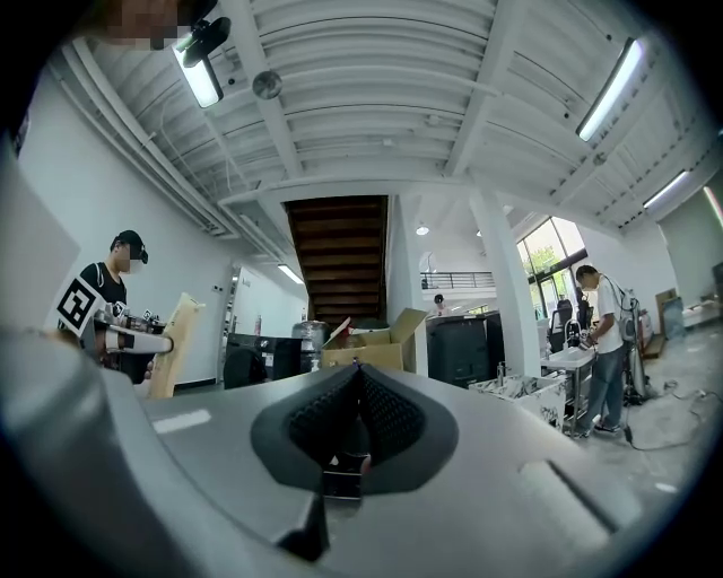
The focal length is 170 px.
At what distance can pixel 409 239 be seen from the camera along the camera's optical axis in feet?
5.172

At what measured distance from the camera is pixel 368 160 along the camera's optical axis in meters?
1.596

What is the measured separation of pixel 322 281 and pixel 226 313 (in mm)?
1740

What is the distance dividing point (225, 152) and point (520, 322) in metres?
2.994

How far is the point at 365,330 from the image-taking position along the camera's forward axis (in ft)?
6.454

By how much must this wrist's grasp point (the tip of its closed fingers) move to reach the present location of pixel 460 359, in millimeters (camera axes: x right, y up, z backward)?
(846, -611, -1186)

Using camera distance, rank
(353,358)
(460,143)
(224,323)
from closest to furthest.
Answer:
(353,358), (460,143), (224,323)

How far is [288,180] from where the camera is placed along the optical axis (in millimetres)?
1555

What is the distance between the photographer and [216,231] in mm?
2011

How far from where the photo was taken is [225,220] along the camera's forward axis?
1.893 m

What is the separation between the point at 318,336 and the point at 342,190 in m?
1.824

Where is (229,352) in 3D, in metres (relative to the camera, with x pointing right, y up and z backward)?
(-1.261, -0.661, -1.308)

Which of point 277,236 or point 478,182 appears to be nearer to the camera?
point 478,182

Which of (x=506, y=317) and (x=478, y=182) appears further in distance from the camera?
(x=478, y=182)

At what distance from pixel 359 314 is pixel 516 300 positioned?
2491 mm

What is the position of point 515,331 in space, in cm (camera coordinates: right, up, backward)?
(127.4, -40.5, -112.2)

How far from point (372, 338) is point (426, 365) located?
0.560m

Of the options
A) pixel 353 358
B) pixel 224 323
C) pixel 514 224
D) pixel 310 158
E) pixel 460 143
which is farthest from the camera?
pixel 514 224

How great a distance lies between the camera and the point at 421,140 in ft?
4.479

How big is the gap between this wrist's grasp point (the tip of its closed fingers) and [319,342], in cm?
224.9

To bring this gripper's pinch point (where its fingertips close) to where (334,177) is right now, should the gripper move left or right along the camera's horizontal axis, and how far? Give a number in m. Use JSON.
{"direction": "left", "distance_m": 0.278}

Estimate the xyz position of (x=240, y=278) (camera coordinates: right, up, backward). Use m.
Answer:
(-2.180, 0.084, -2.643)

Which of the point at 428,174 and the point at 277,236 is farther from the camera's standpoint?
the point at 277,236

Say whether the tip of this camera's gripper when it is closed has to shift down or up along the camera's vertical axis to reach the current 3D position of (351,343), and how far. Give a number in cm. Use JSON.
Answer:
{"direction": "down", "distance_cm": 45.0}

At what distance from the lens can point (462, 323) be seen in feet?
4.587

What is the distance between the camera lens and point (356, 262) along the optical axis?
2.492 m

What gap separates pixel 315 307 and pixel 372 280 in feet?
3.923
